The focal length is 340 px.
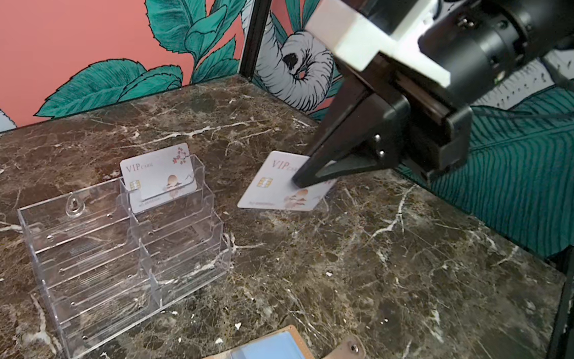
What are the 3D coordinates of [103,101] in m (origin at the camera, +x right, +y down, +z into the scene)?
(-0.366, -0.147, 0.625)

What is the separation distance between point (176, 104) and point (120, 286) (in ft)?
1.37

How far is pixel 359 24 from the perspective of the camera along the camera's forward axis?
0.18 m

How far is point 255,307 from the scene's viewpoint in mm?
391

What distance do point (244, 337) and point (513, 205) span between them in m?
0.58

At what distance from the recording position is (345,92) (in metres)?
0.26

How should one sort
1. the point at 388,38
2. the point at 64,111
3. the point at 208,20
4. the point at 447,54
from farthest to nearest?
the point at 208,20 > the point at 64,111 > the point at 447,54 > the point at 388,38

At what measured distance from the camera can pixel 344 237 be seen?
534mm

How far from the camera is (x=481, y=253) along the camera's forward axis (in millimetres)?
608

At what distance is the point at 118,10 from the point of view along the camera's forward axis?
57.0 cm

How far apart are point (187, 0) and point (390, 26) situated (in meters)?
0.62

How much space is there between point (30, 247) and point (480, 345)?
0.51 meters

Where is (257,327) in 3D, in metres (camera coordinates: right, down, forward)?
(-0.035, 0.153, 0.374)

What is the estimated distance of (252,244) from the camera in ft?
1.52

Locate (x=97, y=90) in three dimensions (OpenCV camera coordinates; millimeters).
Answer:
(-366, -164, 604)

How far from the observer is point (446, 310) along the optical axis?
492mm

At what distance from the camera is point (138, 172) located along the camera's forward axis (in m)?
0.35

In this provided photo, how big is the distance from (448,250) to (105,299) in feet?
1.64

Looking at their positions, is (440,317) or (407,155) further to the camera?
(440,317)

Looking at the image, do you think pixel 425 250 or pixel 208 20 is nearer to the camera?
pixel 425 250

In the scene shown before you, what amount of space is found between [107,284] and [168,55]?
20.37 inches

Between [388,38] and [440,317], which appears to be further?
[440,317]

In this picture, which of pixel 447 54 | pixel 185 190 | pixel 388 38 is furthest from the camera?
pixel 185 190
